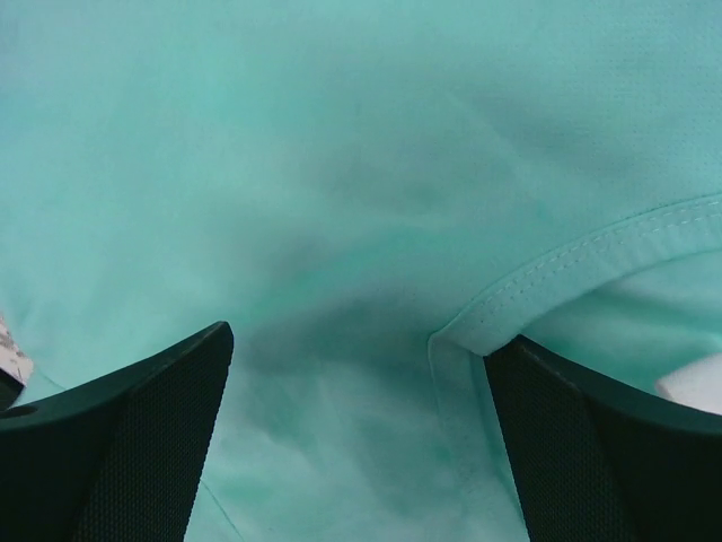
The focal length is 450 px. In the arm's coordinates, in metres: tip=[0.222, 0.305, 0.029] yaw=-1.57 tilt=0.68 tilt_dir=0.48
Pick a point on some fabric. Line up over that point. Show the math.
Fabric: at (389, 186)
Going straight down, the gripper lands at: (363, 326)
Offset right in the image: about 0.008 m
Offset up in the image: about 0.048 m
Image right, in the arm's axes = (cos(yaw), sin(yaw)) = (cos(-1.57), sin(-1.57)) = (0.001, -1.000)
Image up, in the arm's axes = (-sin(yaw), cos(yaw)) = (1.000, 0.001)
Move = offset right * image right + offset up * image up = 0.008 * (0.001, -1.000) + 0.048 * (1.000, 0.001) = (0.048, -0.008) m
Target = tip + move = (0.222, 0.305) + (0.048, -0.008) = (0.270, 0.297) m
Length of the move = sqrt(0.048^2 + (-0.008)^2) = 0.049 m
Lined up already (within 0.02 m)? 0.049 >= 0.02, so no
